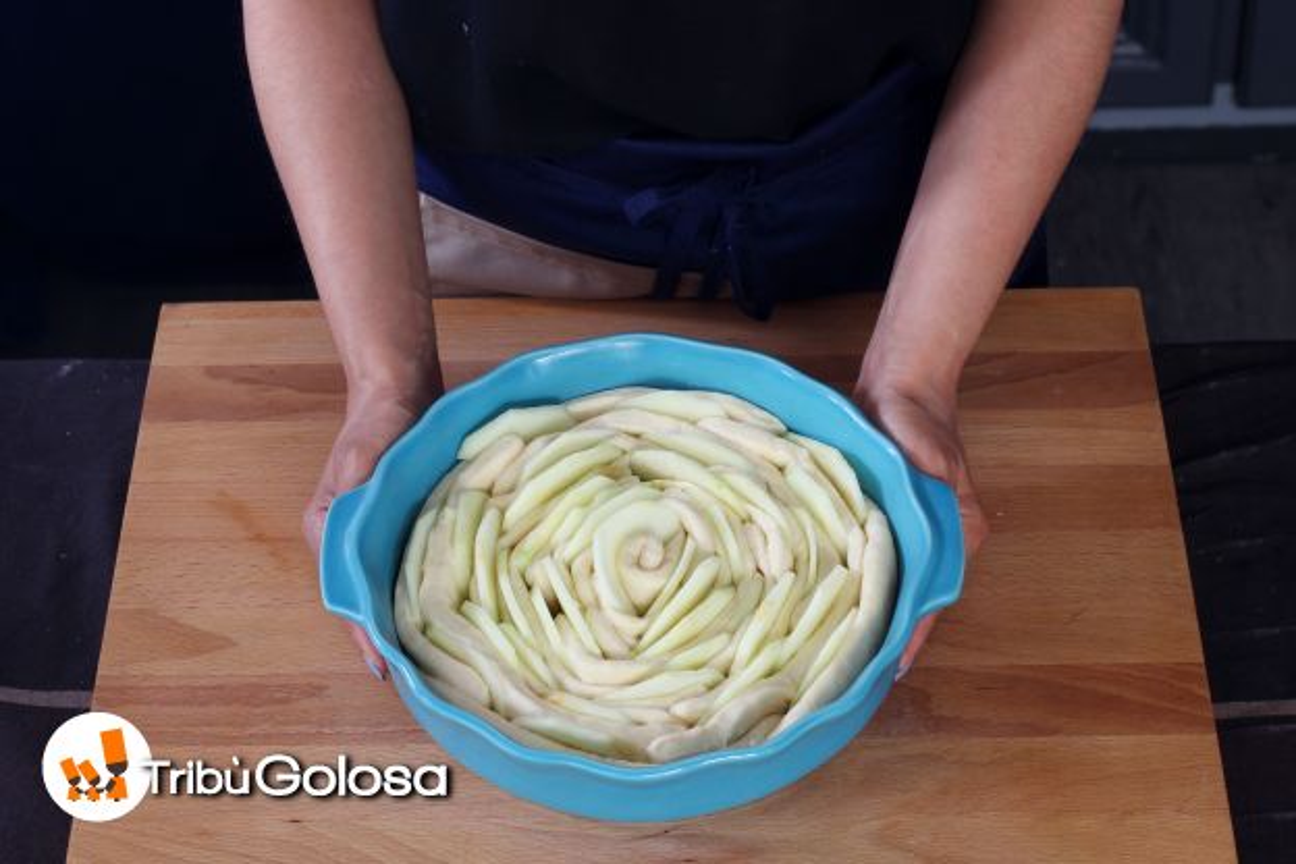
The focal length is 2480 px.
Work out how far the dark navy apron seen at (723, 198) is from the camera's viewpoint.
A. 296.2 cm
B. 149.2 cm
B. 149.2 cm
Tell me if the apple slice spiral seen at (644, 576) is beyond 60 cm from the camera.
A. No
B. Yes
B. Yes
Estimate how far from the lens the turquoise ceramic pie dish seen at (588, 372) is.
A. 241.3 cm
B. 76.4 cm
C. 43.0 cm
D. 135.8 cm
D. 135.8 cm
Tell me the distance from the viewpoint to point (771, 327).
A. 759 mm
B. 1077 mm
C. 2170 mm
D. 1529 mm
D. 1529 mm
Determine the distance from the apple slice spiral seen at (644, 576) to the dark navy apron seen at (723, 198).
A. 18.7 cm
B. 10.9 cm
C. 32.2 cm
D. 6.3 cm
C. 32.2 cm
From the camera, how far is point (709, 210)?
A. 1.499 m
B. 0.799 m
A. 1.499 m
